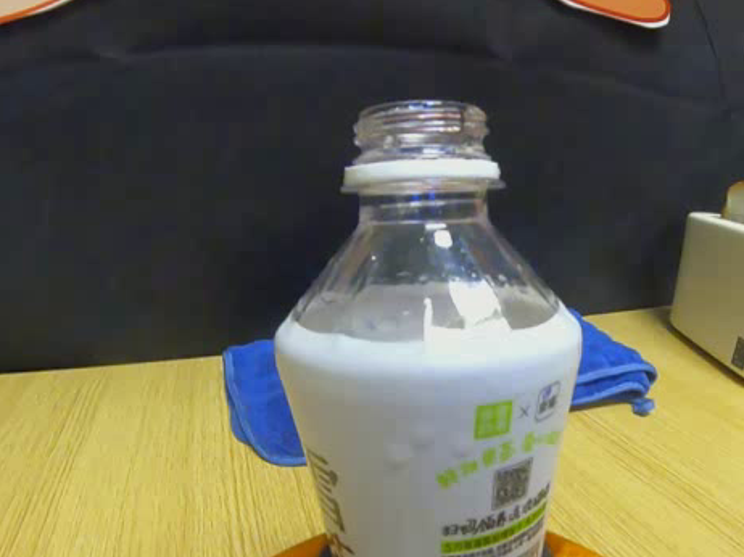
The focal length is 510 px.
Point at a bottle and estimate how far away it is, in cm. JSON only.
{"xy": [430, 337], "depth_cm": 7.6}
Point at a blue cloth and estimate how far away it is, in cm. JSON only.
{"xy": [617, 377], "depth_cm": 40.1}
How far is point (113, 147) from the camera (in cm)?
33.2
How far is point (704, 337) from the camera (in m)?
0.51
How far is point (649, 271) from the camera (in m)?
0.58
